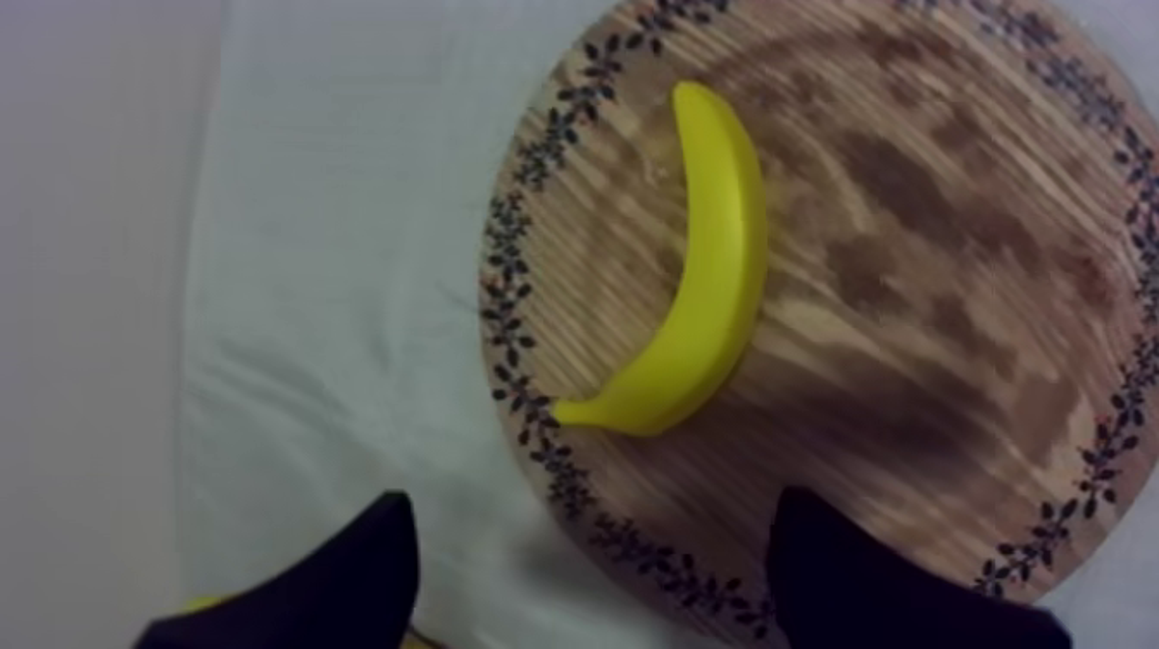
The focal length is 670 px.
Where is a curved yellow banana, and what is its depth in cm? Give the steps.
Pixel: (666, 384)
Edge pixels: (627, 434), (744, 129)
Span in the image = sqrt((744 - 627)^2 + (434 - 129)^2) = 327 px
Actual span ≈ 14.6 cm
Depth = focal length * actual span / span in the image = 670 * 14.6 / 327 = 29.9 cm
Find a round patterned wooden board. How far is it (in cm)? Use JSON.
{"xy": [935, 396], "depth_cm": 26.0}
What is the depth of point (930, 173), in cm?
25.1
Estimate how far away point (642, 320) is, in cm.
31.3
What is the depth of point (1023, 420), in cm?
24.2
